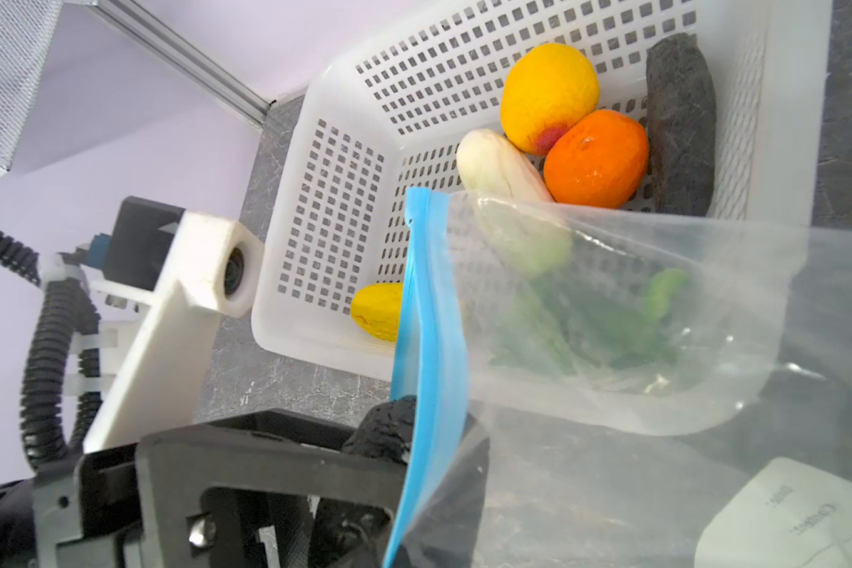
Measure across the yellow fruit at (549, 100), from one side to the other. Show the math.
Real size: about 5.6 cm
Edge pixels: (516, 63), (572, 126)
Apparent size = sqrt((572 - 516)^2 + (126 - 63)^2) = 84 px
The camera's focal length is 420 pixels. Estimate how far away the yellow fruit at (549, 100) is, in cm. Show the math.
Depth = focal length * real size / apparent size = 420 * 5.6 / 84 = 28.0 cm
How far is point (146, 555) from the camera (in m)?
0.104
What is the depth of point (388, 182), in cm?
44.5
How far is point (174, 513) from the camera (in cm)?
10.5
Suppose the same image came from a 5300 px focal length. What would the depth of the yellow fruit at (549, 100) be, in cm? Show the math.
Depth = focal length * real size / apparent size = 5300 * 5.6 / 84 = 353.3 cm
